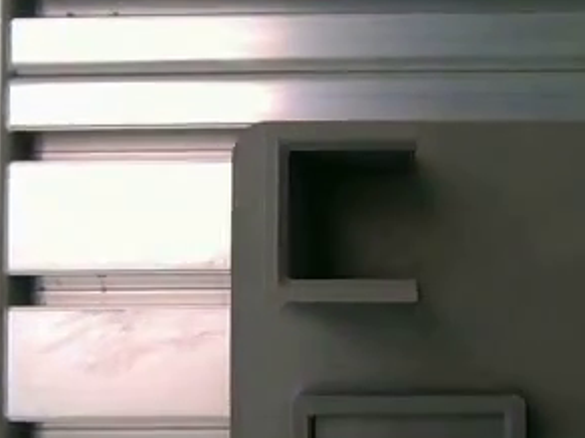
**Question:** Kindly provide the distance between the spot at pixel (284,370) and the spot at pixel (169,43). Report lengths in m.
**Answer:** 0.096 m

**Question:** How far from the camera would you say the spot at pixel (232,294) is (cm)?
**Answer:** 21.3 cm

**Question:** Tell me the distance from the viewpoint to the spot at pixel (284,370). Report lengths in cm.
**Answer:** 20.9 cm

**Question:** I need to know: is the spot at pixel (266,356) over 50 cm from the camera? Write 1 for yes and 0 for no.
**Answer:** 0

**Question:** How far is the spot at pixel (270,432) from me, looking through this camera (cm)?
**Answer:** 20.8 cm

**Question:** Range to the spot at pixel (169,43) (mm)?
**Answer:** 228 mm

